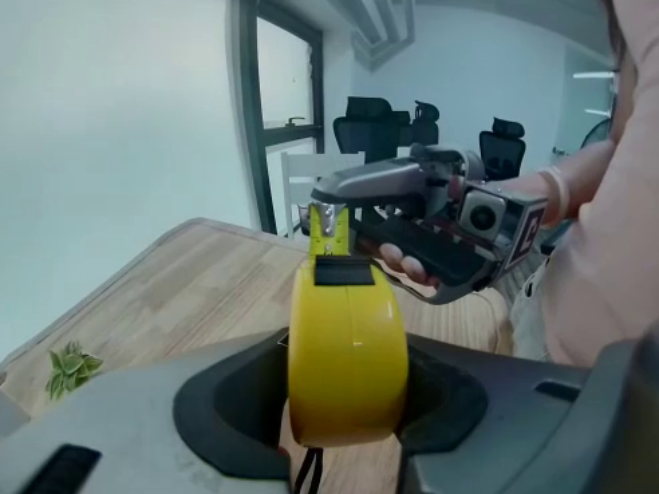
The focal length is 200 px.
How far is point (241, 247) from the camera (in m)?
0.42
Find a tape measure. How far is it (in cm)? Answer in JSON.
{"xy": [348, 351], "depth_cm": 6.5}
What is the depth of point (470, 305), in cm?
27.6
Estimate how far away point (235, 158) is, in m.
1.03
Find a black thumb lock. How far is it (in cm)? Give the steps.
Pixel: (344, 273)
Endpoints: (314, 271), (370, 271)
Size in pixels = 370 − 314 = 56 px
Physical size ≈ 2.5 cm
Depth = focal length × physical size / size in pixels = 200 × 2.5 / 56 = 8.9 cm
